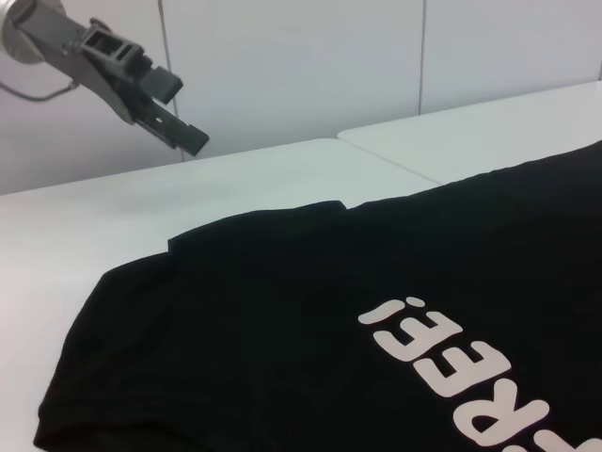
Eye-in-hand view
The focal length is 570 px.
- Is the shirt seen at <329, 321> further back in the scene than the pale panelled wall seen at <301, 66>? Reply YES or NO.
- NO.
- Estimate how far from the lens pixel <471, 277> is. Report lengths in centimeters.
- 44.3 centimeters.
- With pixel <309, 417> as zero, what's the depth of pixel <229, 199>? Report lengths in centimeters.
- 29.6 centimeters.
